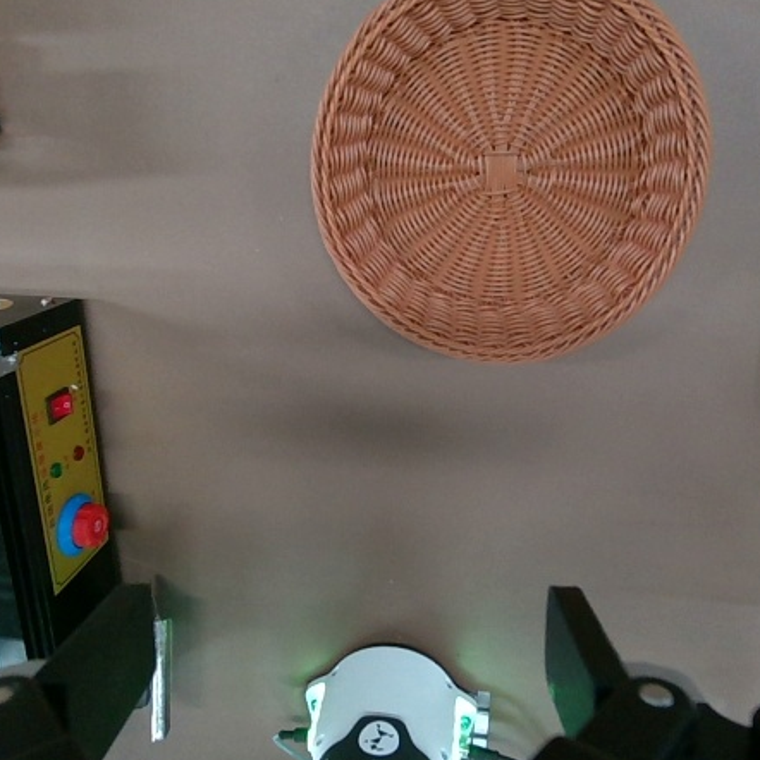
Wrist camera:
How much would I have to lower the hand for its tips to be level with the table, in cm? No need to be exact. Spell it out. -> forty-four centimetres
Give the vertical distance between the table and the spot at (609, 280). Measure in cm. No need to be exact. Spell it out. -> three centimetres
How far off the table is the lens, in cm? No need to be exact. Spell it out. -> fifty-eight centimetres
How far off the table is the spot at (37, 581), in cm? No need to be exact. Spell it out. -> twelve centimetres
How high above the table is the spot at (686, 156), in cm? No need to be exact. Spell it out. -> five centimetres
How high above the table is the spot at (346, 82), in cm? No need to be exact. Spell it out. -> five centimetres
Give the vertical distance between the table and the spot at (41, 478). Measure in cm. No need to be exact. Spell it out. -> ten centimetres
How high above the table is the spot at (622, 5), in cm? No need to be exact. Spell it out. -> six centimetres
